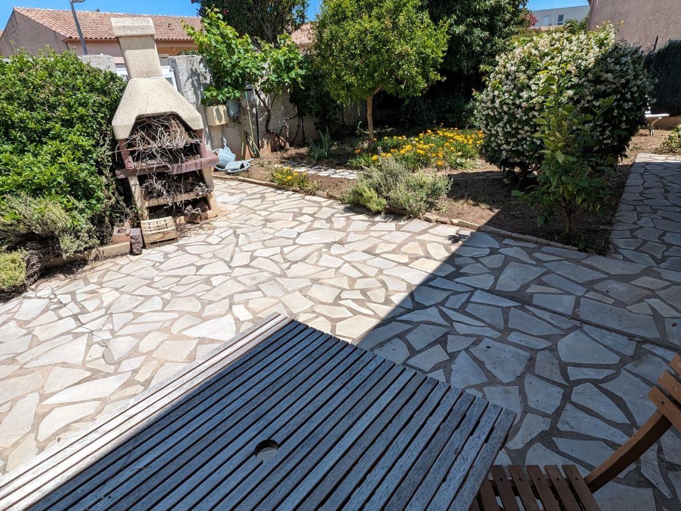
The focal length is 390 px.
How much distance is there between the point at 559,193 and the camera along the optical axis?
4156 mm

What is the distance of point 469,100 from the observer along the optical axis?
1210 cm

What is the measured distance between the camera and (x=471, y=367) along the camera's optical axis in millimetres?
2852

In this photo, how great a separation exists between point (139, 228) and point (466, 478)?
542 cm

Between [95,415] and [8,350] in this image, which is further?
[8,350]

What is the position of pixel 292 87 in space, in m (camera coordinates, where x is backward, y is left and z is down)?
(-9.74, 1.19, -4.16)

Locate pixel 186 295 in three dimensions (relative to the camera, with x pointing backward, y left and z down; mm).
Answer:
(-4054, 1583, 413)

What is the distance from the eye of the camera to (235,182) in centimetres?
817

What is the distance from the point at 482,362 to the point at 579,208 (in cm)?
335

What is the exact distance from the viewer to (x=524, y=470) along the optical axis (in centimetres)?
165

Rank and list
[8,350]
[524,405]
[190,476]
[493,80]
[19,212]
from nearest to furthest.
[190,476] < [524,405] < [8,350] < [19,212] < [493,80]

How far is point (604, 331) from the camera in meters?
3.15

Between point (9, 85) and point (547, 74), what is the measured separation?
6620 millimetres

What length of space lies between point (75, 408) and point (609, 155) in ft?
19.4

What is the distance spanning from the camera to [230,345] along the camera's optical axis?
1.98 metres

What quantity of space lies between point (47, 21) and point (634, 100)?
84.4ft

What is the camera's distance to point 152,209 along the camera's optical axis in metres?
5.98

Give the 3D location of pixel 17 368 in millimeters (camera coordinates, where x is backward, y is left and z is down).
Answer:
(-3148, 2587, 904)

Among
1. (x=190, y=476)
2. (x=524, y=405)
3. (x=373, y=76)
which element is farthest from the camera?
(x=373, y=76)

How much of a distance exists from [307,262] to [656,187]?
5.69 m

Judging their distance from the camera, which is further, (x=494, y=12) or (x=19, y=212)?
(x=494, y=12)

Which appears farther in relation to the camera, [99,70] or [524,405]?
[99,70]

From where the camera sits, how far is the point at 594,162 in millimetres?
4172
